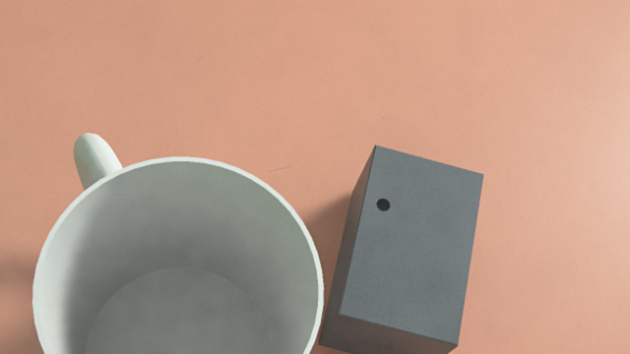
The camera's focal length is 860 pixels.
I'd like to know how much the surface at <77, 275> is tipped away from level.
87 deg.
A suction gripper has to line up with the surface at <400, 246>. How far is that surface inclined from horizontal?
0 deg.
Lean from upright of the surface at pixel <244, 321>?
90 deg.
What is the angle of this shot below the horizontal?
65 deg.
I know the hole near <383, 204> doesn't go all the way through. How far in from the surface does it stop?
0.4 centimeters.
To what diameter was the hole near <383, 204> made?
0.5 centimeters.
